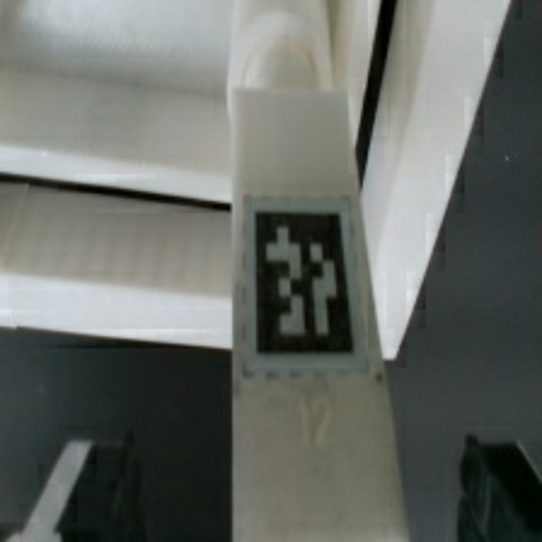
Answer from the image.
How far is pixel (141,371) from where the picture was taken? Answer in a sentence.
The camera is separated from pixel (141,371) by 0.238 metres.
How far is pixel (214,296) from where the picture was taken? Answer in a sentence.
The camera is separated from pixel (214,296) by 0.162 metres.
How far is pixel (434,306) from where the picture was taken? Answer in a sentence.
The camera is separated from pixel (434,306) by 0.208 metres.
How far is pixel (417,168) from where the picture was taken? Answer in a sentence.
The camera is separated from pixel (417,168) by 0.131 metres.
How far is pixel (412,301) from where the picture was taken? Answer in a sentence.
The camera is separated from pixel (412,301) by 0.160 metres.
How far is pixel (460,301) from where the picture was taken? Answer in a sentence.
The camera is separated from pixel (460,301) by 0.206 metres.
